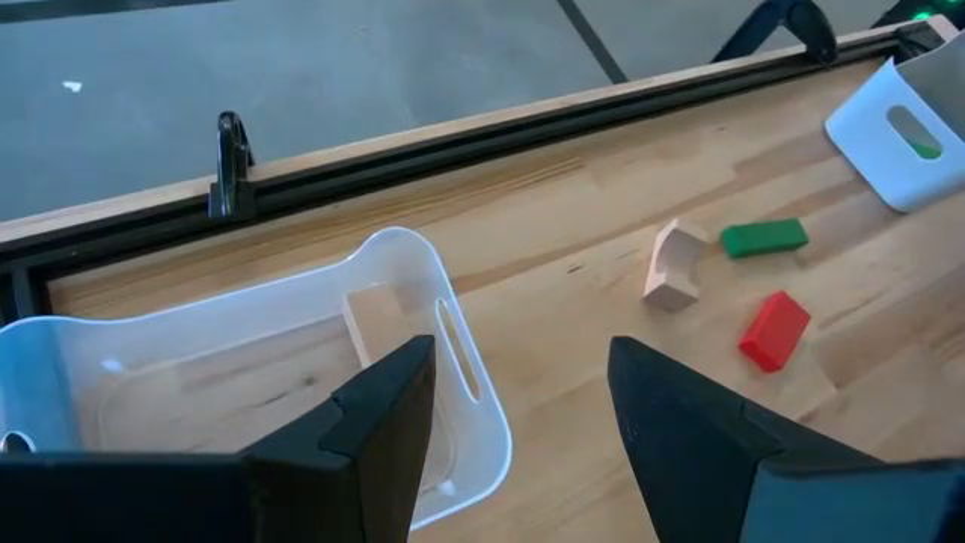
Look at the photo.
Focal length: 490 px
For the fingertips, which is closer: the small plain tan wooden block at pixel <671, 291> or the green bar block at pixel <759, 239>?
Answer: small plain tan wooden block
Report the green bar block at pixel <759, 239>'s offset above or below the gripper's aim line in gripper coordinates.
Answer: 5.4 cm down
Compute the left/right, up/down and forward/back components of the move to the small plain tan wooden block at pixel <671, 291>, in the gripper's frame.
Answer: 12.3 cm to the right, 7.5 cm down, 23.1 cm forward
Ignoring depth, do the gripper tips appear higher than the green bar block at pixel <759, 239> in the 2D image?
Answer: no
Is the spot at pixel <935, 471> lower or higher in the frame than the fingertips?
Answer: lower
